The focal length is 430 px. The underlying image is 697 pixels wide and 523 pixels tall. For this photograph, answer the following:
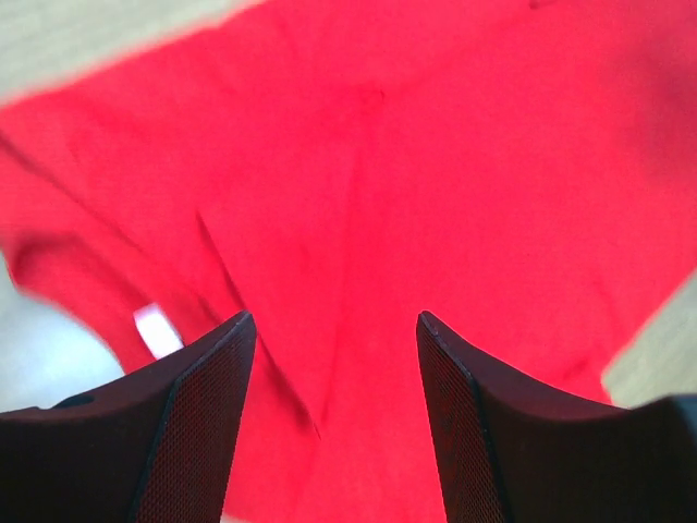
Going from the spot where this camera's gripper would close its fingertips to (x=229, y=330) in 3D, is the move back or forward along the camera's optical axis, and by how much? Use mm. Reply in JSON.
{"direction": "back", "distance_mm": 27}

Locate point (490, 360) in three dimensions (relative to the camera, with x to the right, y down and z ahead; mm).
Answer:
(33, 22, 99)

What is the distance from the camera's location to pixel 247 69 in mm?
274

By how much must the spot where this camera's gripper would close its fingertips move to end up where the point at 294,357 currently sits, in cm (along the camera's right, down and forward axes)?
(-3.0, 3.9, 12.3)

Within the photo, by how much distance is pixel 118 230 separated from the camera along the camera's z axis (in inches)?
9.68

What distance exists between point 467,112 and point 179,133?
0.21 meters

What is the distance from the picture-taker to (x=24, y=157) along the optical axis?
234 millimetres

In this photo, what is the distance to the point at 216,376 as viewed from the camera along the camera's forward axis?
0.10 metres

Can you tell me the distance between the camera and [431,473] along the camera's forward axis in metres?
0.30

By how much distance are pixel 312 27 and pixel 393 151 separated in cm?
10.0

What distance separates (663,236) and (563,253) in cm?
11.1

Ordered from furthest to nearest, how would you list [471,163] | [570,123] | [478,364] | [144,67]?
[570,123], [471,163], [144,67], [478,364]

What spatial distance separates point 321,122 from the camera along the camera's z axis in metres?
0.29

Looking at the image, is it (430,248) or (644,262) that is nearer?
(430,248)

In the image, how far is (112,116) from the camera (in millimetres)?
250

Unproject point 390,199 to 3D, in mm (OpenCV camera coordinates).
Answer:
(27, -47, 300)

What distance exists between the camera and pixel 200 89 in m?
0.26

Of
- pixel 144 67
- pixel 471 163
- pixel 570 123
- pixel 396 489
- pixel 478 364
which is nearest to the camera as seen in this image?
pixel 478 364

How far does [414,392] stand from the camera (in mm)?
297

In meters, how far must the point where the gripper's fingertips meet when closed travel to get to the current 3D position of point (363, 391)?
0.15

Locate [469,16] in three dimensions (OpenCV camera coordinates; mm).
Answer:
(92, -194, 328)

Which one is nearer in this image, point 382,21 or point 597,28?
point 382,21

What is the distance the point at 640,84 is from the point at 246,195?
1.179ft

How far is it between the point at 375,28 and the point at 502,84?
110 mm

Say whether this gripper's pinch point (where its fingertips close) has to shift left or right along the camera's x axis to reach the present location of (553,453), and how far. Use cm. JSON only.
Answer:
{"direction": "right", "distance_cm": 3.0}

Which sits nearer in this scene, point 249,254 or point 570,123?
point 249,254

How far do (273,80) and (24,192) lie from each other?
0.16 m
